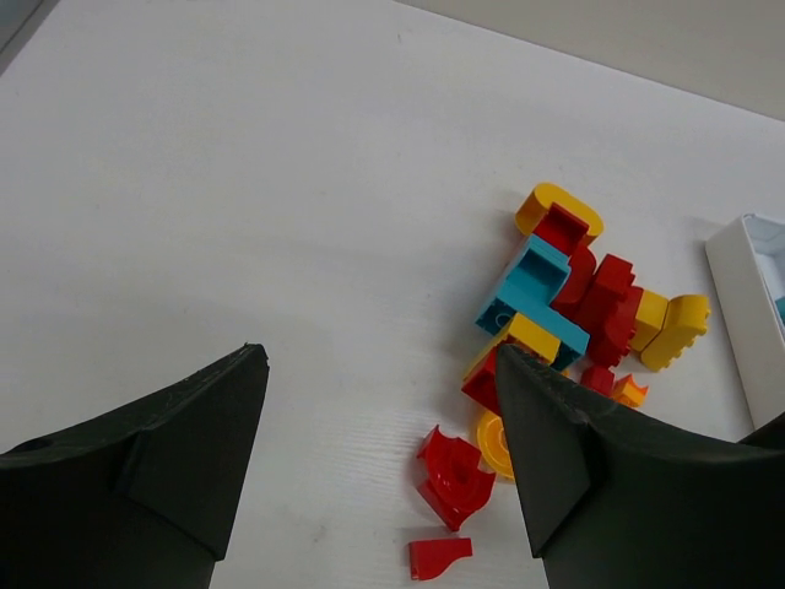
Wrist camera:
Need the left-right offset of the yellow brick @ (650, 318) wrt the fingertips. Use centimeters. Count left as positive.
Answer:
-18.8
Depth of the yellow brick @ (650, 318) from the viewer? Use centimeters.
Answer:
34.1
